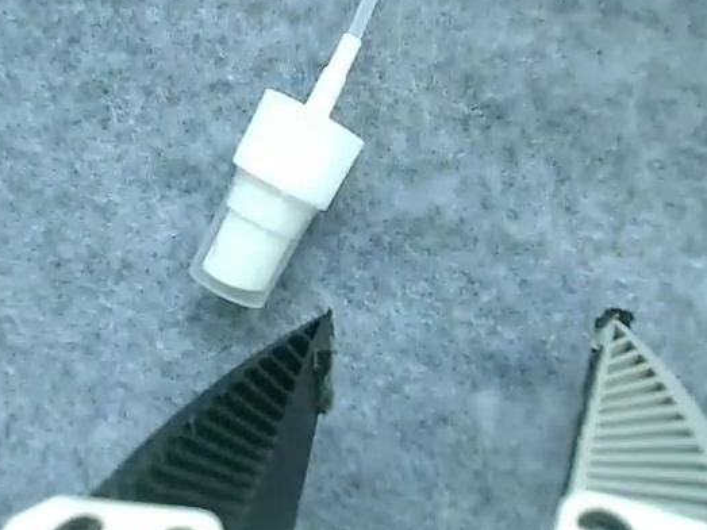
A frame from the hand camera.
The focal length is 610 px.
### 8 cm: is the point at (442, 54) farther than that from the camera?
Yes

### Are the camera and the point at (391, 227) less than 30 cm apart?
Yes

### The point at (646, 248) — depth (cm)? Round it.
13 cm

### Distance of the point at (7, 381) from the lens (cm)? Round it.
15 cm

### Does the point at (421, 436) lie beyond 32 cm of the camera?
No

### How far away does the point at (150, 273) sit from the point where this was shot (cm)? Round it.
14 cm

### Camera-to-point at (499, 225) range (cm)? Round it.
13 cm

